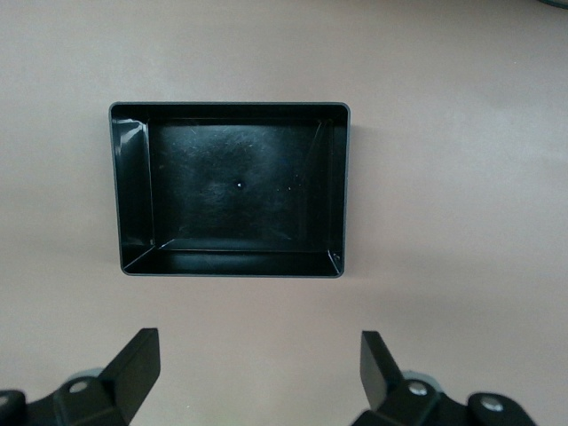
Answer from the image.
Euclidean distance the surface at column 298, row 335 to the surface at column 416, row 366	22cm
est. distance the surface at column 515, row 227 to the surface at column 240, row 208	46cm
the surface at column 149, row 298 distance to camera	60cm
the surface at column 416, row 366 z-depth	61cm
distance the surface at column 149, row 298 to the surface at column 110, row 232	13cm
the surface at column 524, row 103 range from camera	53cm
depth to the surface at column 515, row 227	57cm
